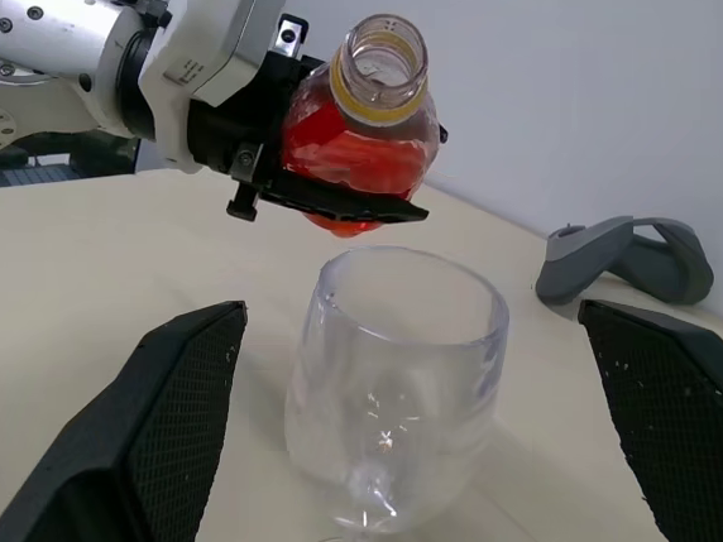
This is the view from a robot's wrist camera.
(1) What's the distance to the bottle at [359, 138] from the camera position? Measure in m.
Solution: 0.18
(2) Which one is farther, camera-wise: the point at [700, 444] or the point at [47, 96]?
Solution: point at [47, 96]
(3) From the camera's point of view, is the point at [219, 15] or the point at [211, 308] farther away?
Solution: point at [219, 15]
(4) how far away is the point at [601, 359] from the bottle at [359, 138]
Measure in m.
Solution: 0.12
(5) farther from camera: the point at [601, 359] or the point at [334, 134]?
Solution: point at [334, 134]
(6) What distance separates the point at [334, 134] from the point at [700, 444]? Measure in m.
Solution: 0.15
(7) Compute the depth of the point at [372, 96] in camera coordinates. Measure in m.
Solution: 0.17
